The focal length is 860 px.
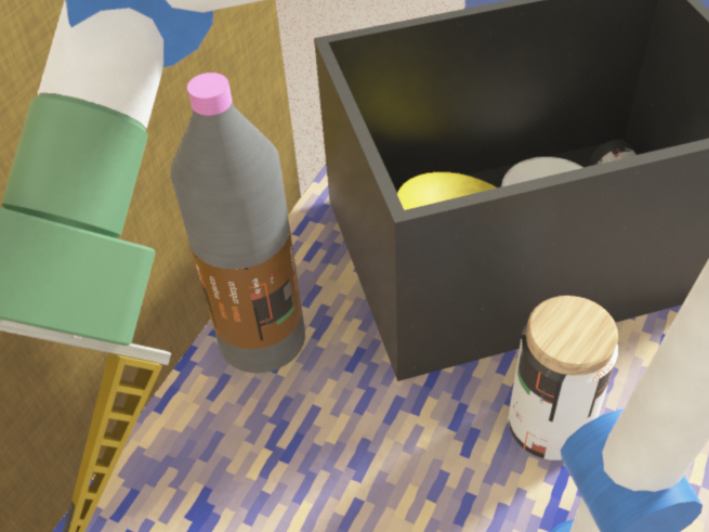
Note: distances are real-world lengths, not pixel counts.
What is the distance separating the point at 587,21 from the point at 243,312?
1.539 feet

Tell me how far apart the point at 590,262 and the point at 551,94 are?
10.25 inches

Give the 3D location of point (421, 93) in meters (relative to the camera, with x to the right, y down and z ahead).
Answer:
(0.071, -0.181, 0.898)

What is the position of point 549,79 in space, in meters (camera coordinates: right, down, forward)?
(0.213, -0.204, 0.932)

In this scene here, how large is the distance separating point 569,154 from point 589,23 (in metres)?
0.18

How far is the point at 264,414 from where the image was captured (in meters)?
0.81

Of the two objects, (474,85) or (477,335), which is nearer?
(477,335)

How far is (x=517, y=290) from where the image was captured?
0.77 metres

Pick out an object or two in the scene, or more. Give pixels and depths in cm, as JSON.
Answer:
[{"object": "jar", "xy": [561, 373], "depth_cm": 66.2}, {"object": "bottle", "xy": [238, 231], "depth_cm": 69.0}]

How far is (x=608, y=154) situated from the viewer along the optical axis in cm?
94.7

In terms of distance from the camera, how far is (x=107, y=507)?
2.474 feet

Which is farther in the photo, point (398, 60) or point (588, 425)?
point (398, 60)

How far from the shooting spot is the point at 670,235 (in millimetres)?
774

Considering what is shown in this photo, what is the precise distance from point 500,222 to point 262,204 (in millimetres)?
193

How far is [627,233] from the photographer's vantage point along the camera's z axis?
75.3 cm

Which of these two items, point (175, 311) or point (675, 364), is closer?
point (675, 364)

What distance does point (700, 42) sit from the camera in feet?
2.75

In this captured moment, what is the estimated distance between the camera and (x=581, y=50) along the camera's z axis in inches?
36.01
